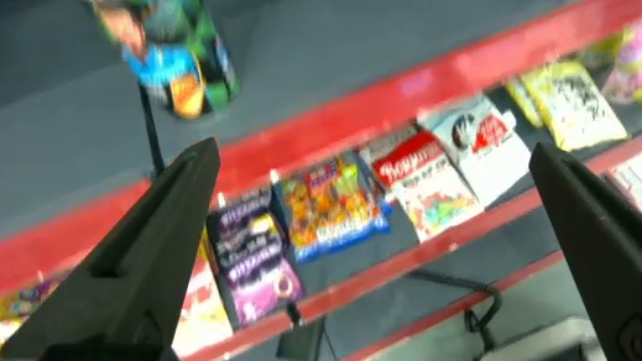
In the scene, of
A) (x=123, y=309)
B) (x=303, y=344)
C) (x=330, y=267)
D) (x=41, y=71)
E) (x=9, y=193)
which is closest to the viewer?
(x=123, y=309)

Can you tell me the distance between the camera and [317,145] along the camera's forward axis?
12.52 inches

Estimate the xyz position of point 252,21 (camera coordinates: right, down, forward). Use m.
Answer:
(-0.063, -0.149, 0.381)

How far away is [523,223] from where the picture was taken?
1067 millimetres

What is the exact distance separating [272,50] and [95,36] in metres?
0.194

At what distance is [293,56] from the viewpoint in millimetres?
345

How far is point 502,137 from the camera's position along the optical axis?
702 millimetres

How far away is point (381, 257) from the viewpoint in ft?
2.176

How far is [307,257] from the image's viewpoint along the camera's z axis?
0.668 metres

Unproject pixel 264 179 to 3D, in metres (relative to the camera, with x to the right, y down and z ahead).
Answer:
(-0.043, 0.000, 0.318)

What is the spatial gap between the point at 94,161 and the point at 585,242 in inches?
12.93

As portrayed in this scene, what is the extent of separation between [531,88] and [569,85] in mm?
75

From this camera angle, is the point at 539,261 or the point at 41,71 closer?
the point at 41,71

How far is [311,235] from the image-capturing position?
0.672 metres

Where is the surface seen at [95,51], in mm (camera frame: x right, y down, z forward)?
(-216, -125, 401)

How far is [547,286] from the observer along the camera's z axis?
1069 millimetres

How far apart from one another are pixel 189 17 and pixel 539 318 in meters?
1.123

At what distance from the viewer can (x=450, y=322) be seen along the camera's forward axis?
42.14 inches

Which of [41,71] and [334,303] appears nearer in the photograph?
[41,71]

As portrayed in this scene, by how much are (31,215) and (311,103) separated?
21.8cm

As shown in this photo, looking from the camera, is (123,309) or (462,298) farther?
(462,298)

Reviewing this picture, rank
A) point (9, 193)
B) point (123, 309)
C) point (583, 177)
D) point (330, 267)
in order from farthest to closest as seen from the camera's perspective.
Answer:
point (330, 267), point (9, 193), point (583, 177), point (123, 309)

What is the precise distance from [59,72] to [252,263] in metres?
0.399
